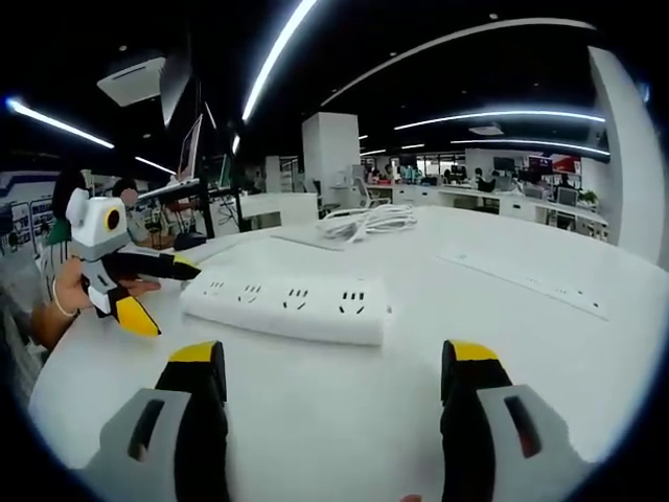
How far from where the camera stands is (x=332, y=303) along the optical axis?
16.3 cm

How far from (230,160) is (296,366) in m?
1.703

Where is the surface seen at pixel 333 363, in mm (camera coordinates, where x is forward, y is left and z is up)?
(136, 0, -77)

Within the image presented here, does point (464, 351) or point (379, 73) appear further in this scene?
point (379, 73)

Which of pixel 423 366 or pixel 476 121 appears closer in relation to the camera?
pixel 423 366

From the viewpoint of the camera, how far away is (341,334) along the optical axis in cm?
15.2

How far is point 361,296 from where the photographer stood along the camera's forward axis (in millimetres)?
166

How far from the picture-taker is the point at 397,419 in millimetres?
87

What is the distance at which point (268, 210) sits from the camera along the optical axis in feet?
6.571

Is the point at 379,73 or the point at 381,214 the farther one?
the point at 379,73

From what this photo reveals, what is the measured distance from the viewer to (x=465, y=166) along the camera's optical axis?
4471 millimetres

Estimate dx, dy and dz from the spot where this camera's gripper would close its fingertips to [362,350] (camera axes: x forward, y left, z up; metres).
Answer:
(0.018, -0.009, -0.017)

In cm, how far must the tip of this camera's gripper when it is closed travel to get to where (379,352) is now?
3.1

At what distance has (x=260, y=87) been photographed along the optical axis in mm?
2729

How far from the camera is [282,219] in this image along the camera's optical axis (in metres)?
2.061

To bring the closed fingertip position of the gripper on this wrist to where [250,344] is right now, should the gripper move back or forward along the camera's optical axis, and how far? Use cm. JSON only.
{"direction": "forward", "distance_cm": 2.7}

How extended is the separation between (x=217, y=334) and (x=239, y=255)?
0.787 feet

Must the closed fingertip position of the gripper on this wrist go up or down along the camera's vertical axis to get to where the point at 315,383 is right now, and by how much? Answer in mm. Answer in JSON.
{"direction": "down", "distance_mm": 27}

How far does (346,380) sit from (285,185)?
18.391 feet

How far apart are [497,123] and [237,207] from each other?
5253mm

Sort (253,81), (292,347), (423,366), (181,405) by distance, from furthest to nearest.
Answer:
(253,81) → (292,347) → (423,366) → (181,405)

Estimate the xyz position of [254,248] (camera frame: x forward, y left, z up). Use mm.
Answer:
(425, 158, 4)

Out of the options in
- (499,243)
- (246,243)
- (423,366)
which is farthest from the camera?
(246,243)

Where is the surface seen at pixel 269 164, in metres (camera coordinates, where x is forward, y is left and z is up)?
(5.169, 1.632, 2.175)

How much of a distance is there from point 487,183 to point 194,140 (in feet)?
9.792

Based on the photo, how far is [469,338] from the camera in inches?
5.45

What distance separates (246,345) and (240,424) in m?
0.073
